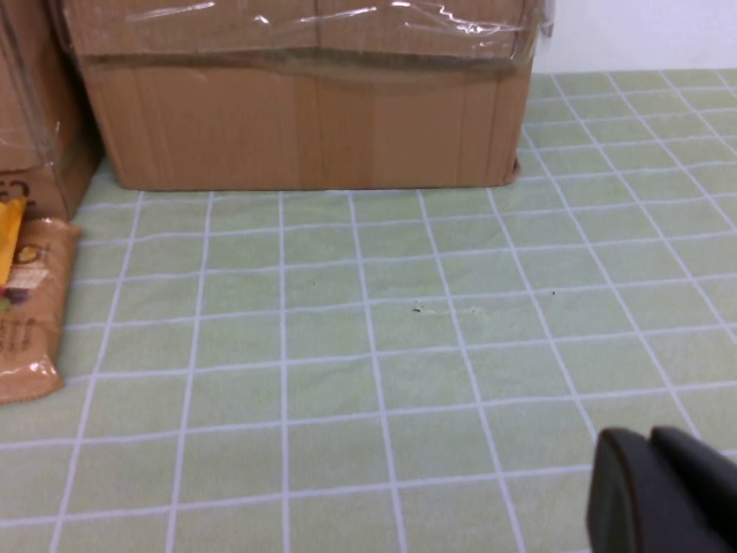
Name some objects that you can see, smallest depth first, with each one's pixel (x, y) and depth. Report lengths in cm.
- brown snack bag: [32, 303]; 39.3 cm
- cardboard box: [50, 152]; 45.0 cm
- cardboard box: [204, 96]; 45.6 cm

